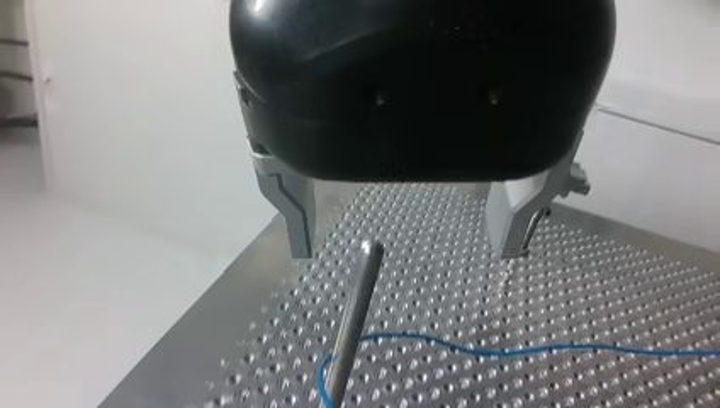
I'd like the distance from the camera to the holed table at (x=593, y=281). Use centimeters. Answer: 54.8
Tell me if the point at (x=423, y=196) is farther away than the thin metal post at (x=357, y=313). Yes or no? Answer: Yes.
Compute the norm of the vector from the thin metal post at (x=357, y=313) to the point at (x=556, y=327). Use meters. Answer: 0.288
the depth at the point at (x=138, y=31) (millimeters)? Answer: 1272
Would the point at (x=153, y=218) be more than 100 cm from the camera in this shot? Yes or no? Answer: Yes.
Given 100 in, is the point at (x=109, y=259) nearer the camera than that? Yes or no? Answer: Yes.
